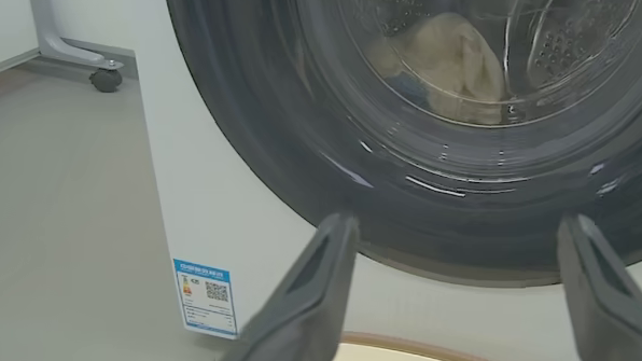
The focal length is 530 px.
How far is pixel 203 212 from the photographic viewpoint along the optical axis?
580 mm

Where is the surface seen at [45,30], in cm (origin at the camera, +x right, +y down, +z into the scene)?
(-57.3, -32.0, 125.2)

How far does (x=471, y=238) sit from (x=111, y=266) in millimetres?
577

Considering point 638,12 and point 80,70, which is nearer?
point 638,12

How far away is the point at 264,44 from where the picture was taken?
1.450 feet

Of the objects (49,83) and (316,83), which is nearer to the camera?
(316,83)

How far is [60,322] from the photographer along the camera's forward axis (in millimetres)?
752

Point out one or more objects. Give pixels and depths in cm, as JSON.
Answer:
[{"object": "clothes", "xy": [445, 72], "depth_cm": 45.5}]

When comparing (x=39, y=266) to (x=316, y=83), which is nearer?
(x=316, y=83)

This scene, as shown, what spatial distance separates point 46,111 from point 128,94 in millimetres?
157

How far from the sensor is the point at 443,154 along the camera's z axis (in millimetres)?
467

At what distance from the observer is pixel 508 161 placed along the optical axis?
445 mm

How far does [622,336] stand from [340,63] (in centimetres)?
40.9

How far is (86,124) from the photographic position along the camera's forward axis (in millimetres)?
1182

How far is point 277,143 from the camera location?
46.5cm

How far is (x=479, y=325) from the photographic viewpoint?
53.9 centimetres

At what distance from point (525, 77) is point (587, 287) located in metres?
0.384

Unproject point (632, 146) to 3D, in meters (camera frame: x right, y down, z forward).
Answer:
(0.240, -0.025, 0.365)
